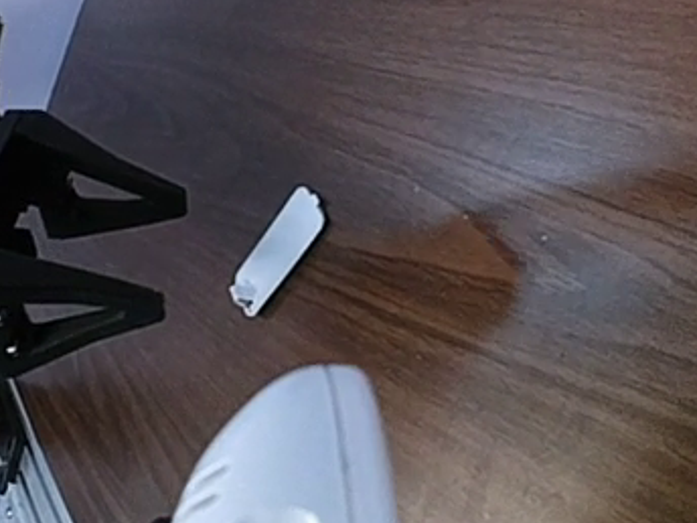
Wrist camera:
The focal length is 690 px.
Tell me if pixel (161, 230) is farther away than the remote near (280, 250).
yes
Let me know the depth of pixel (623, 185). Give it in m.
about 0.187 metres
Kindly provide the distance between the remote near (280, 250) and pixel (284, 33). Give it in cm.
about 11.9 centimetres
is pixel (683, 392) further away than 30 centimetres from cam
no
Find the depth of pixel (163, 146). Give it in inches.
about 16.5 inches
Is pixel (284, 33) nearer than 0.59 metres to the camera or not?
yes
